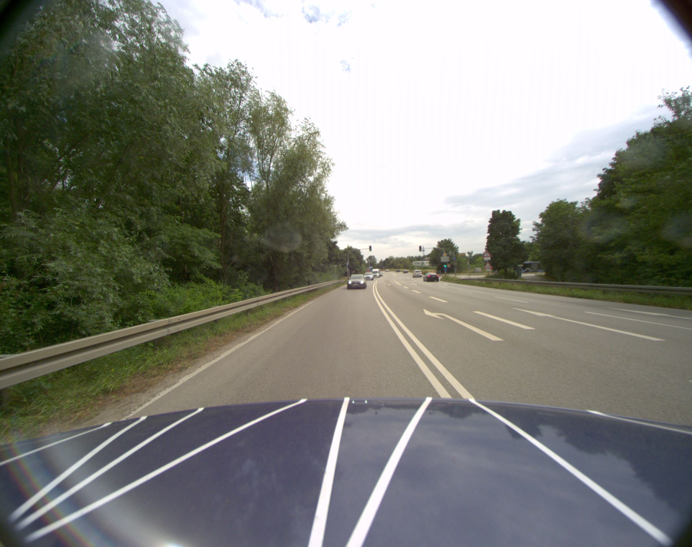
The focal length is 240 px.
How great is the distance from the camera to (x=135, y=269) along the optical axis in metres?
6.91

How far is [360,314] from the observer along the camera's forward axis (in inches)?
388

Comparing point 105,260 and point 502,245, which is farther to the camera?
point 502,245

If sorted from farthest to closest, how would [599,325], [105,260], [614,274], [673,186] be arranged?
[614,274], [673,186], [599,325], [105,260]

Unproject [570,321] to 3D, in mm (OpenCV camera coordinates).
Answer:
(7205, 1461, 7837)

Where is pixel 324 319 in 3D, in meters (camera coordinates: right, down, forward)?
(-0.84, 1.59, 9.04)

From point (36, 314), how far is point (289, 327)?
5081 mm

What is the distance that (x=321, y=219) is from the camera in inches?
703

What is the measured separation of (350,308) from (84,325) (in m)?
8.66

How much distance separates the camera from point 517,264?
1404 inches

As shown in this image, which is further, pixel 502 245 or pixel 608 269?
pixel 502 245

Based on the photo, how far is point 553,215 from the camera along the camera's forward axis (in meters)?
33.2

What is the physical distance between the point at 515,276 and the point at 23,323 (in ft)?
152

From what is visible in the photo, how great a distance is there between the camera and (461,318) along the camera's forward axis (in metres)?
8.47

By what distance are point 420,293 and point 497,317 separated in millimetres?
9987

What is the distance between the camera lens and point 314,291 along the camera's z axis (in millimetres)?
19355

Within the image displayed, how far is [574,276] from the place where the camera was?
2888cm

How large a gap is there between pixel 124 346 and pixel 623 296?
18965mm

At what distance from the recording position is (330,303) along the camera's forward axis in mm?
13690

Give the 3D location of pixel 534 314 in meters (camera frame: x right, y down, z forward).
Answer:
(7.17, 1.45, 9.30)

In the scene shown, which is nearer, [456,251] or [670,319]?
[670,319]

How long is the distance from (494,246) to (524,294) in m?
24.7

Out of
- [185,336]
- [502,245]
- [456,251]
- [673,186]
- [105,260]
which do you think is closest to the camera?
[185,336]
